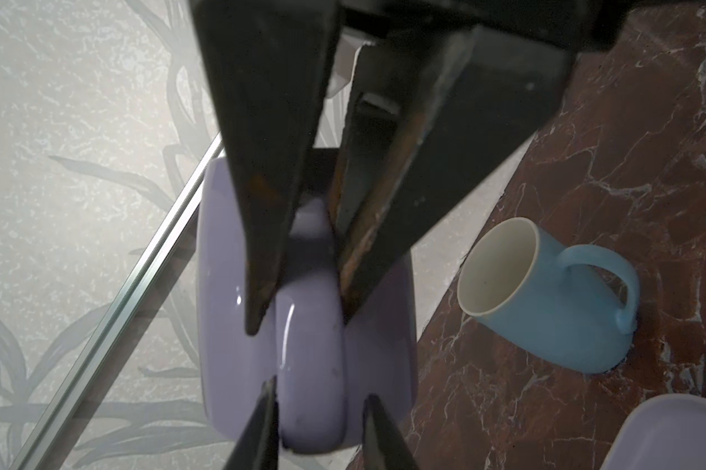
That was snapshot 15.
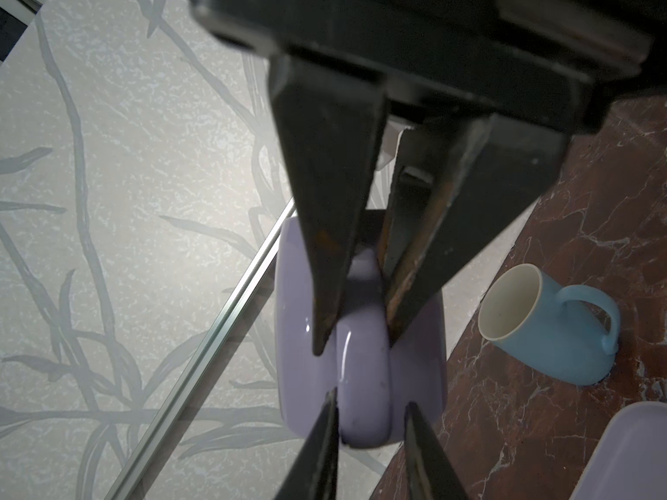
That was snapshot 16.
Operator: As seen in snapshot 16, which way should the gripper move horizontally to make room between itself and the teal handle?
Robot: left
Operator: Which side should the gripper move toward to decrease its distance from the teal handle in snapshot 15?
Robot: right
